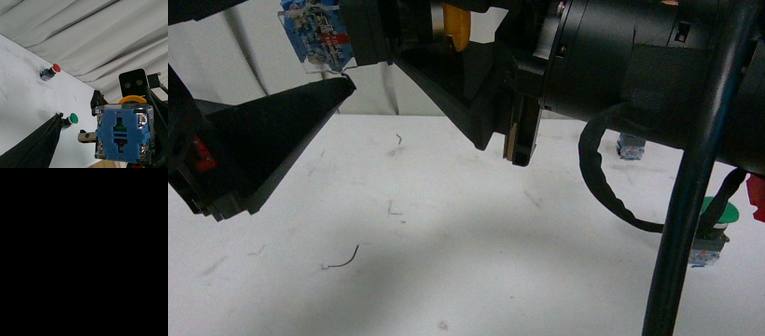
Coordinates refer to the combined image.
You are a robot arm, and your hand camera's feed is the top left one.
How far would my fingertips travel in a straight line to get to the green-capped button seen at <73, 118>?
386 mm

